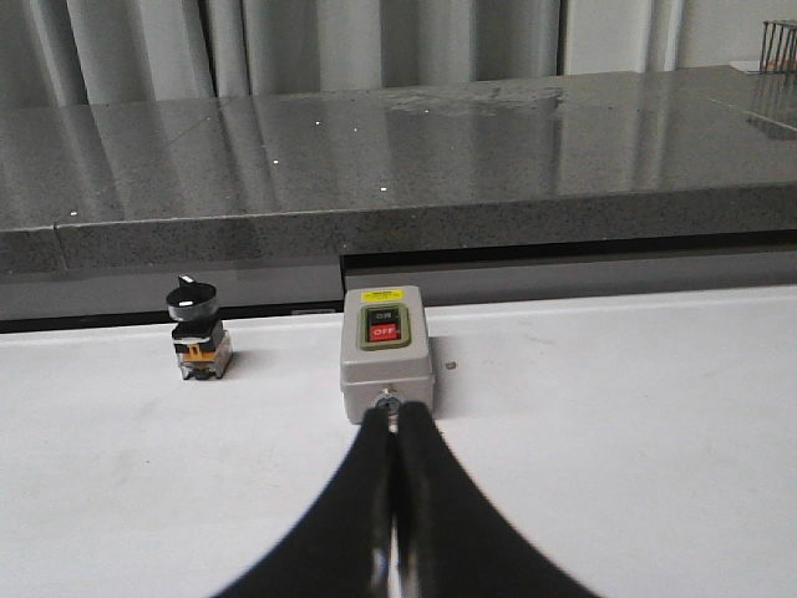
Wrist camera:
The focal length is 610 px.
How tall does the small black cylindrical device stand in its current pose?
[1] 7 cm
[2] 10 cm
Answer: 1
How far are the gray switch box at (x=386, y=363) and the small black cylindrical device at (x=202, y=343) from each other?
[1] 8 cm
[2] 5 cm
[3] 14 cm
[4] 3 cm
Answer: 3
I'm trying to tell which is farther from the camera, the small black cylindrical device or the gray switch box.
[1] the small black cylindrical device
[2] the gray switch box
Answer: 1
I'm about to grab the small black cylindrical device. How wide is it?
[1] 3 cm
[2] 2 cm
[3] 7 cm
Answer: 1
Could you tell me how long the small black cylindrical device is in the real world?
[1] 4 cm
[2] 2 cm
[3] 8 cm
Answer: 3
